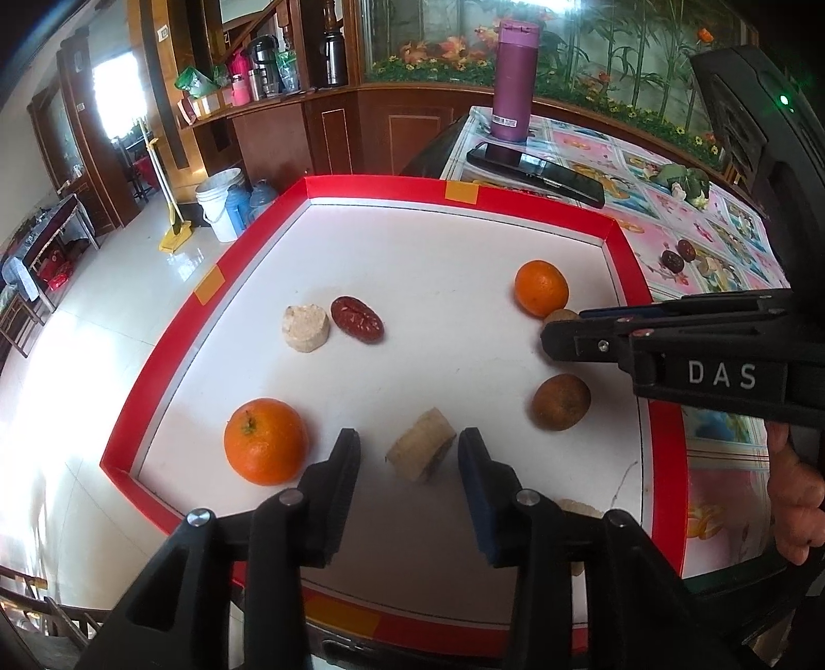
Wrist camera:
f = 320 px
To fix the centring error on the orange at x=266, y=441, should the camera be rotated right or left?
left
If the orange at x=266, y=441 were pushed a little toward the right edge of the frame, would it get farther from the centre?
no
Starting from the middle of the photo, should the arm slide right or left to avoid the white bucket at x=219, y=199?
right
